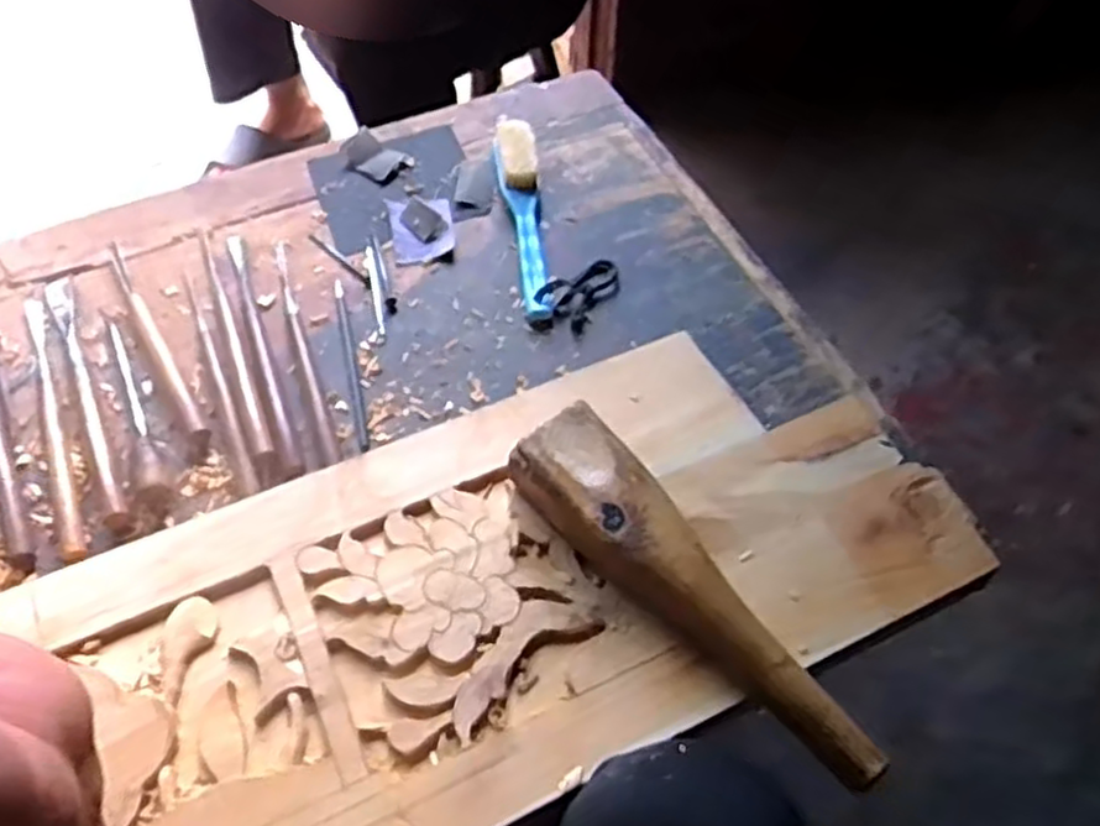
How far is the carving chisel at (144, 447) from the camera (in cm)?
67.4
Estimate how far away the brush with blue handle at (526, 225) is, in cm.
79.0
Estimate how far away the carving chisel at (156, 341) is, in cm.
71.8
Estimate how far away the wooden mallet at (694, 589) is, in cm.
53.3
